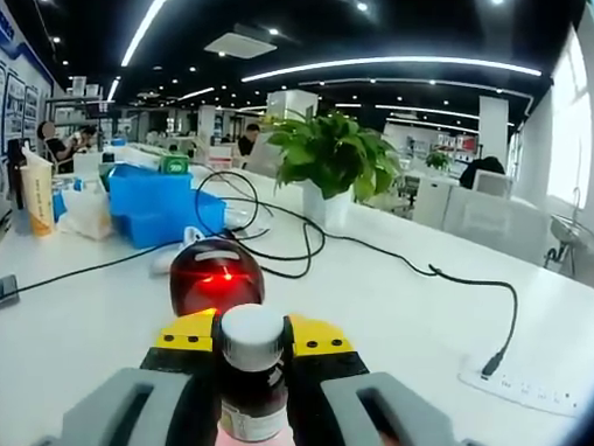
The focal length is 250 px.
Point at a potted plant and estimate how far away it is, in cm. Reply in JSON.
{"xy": [344, 164], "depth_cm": 55.9}
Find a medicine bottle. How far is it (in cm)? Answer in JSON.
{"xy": [251, 374], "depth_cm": 8.6}
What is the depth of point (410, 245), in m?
0.563
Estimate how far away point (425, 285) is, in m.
0.377
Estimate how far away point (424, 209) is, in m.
2.336
